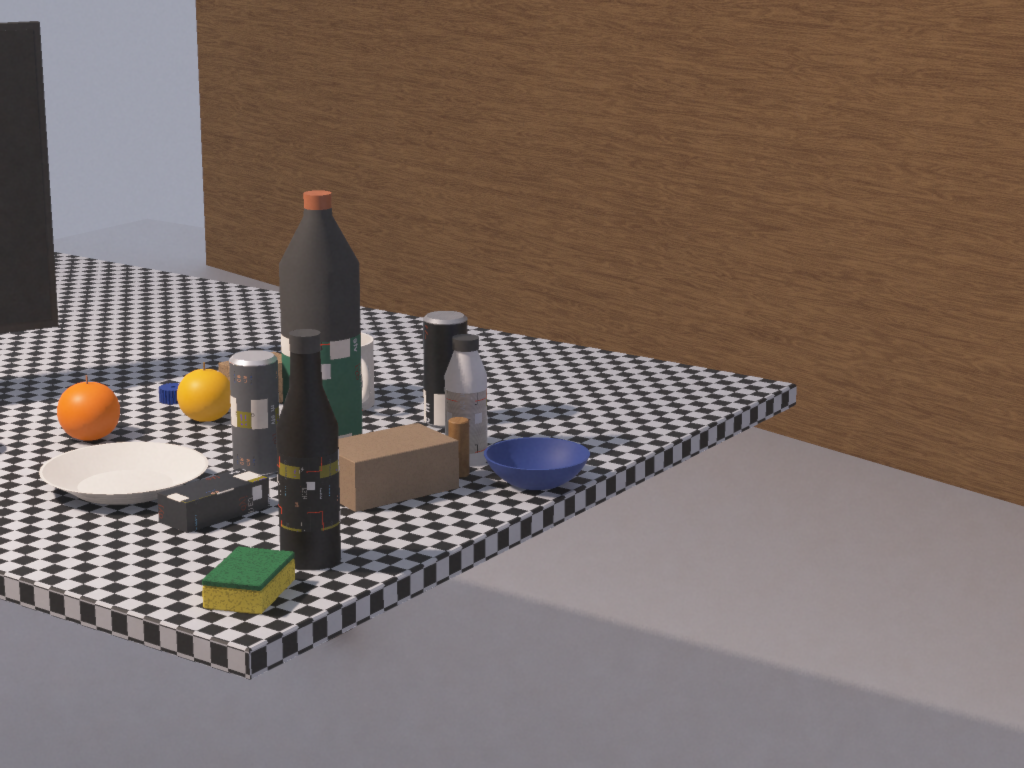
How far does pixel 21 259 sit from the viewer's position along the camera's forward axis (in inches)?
95.53

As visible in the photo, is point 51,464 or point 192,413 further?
point 192,413

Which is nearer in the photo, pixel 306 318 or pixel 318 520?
pixel 318 520

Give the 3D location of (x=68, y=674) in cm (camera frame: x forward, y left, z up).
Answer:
(395.1, 87.5, -57.3)

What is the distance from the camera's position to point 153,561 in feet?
6.461

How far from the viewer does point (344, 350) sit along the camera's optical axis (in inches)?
86.16

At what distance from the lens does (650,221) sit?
570.3cm

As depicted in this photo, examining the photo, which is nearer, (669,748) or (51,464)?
(51,464)

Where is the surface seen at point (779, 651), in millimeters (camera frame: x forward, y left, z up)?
(4067, -543, -543)

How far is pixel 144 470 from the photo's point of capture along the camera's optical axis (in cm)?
222.7

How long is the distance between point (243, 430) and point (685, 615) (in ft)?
7.209

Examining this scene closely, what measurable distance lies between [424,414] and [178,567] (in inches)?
20.54

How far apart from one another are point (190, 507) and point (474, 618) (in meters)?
2.233

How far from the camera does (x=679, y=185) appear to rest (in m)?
5.592

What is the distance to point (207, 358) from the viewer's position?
8.849 feet

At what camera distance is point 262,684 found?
3.908 m

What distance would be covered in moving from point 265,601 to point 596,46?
4091 millimetres
